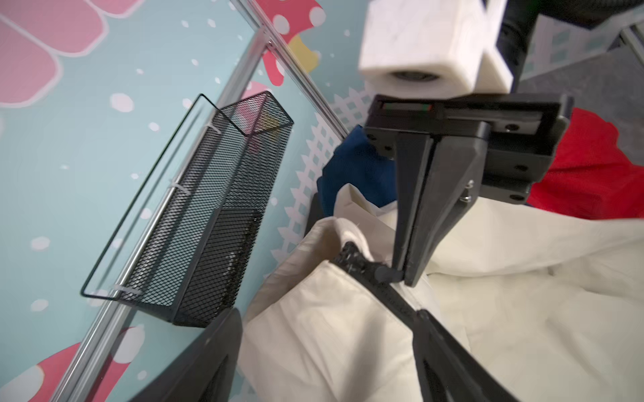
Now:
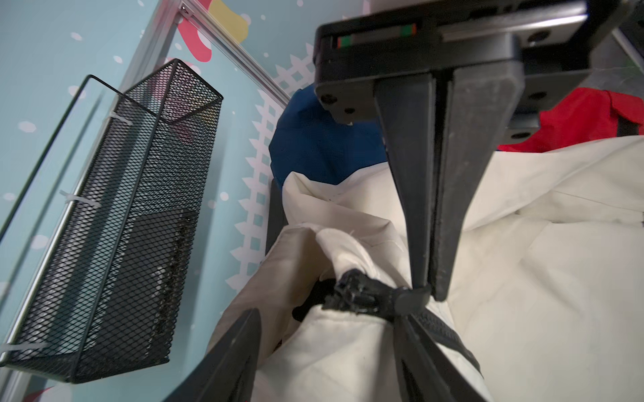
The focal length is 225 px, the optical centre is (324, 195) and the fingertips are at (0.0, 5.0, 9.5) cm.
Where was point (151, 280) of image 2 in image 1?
[225, 261]
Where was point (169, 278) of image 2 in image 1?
[236, 262]
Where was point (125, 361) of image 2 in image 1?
[200, 320]
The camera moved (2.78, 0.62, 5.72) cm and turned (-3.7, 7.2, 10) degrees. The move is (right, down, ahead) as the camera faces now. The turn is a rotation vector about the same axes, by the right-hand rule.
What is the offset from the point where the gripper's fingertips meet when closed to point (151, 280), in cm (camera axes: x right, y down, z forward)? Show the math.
Same point in image 1: (225, 261)
Lens distortion: small
Without the rotation = (225, 261) rotated by (3.7, -7.2, -10) degrees = (204, 268)
Disparity in x = 204 - 151 = 53 px
Pixels from centre = 204 - 324 = -120 px
Depth = (focal length × move right - pixels from centre × move ahead) / disparity = (225 × 2.78 - (-120) × 5.72) / 53 = (625.5 - (-686.4)) / 53 = 1311.9 / 53 = 24.8 cm
Right of the camera ≈ -19.1 cm
Down from the camera ≈ 8.8 cm
From the fingertips = (right, down, depth) - fingertips = (-19.1, 8.8, 24.8) - (0.0, 5.0, 9.5) = (-19.1, 3.8, 15.3) cm
Would the fingertips close on that exact spot? no
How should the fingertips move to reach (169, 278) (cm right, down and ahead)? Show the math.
Same point in image 1: (236, 262)
Lens distortion: small
Without the rotation = (236, 262) rotated by (3.7, -7.2, -10) degrees = (216, 267)
Disparity in x = 216 - 169 = 47 px
Pixels from centre = 216 - 324 = -108 px
Depth = (focal length × move right - pixels from centre × move ahead) / disparity = (225 × 2.78 - (-108) × 5.72) / 47 = (625.5 - (-617.76)) / 47 = 1243.26 / 47 = 26.5 cm
Right of the camera ≈ -18.4 cm
Down from the camera ≈ 9.1 cm
From the fingertips = (right, down, depth) - fingertips = (-18.4, 9.1, 26.5) - (0.0, 5.0, 9.5) = (-18.4, 4.1, 17.0) cm
Would the fingertips close on that exact spot? no
